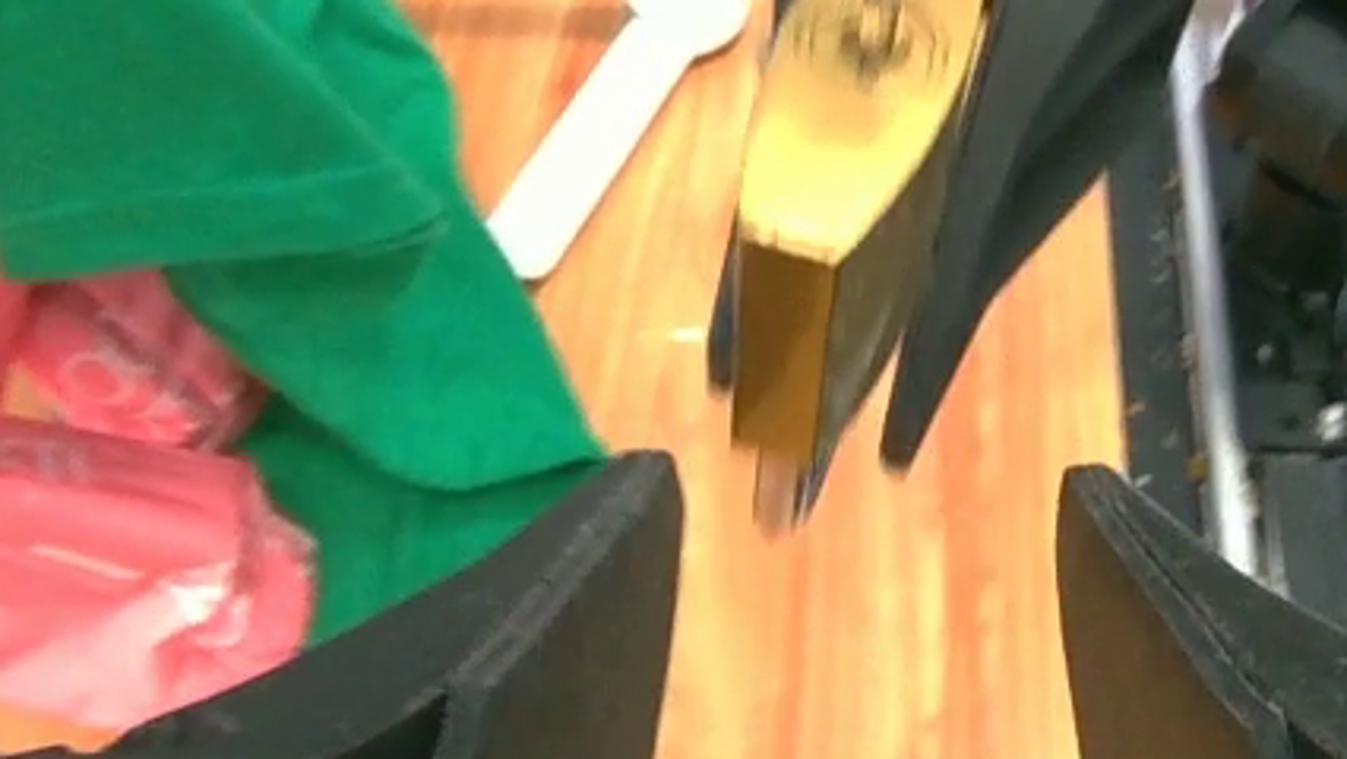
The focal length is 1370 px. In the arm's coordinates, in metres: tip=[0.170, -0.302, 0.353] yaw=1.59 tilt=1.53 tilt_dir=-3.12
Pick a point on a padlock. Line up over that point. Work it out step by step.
Padlock: at (848, 222)
Where the gripper would land: (846, 480)
Error right in the image ≈ 0.003 m
Error up in the image ≈ -0.002 m
Image right, in the arm's axes = (cos(yaw), sin(yaw)) = (cos(1.59), sin(1.59)) = (-0.019, 1.000)
Image up, in the arm's axes = (-sin(yaw), cos(yaw)) = (-1.000, -0.019)
Move = error right × image right + error up × image up = 0.003 × (-0.019, 1.000) + (-0.002) × (-1.000, -0.019) = (0.002, 0.003) m
Goal = tip + move = (0.170, -0.302) + (0.002, 0.003) = (0.172, -0.299) m
Length of the move = √(0.002² + 0.003²) = 0.004 m
Lined up to begin with (within 0.02 m)? 0.004 < 0.02, so yes
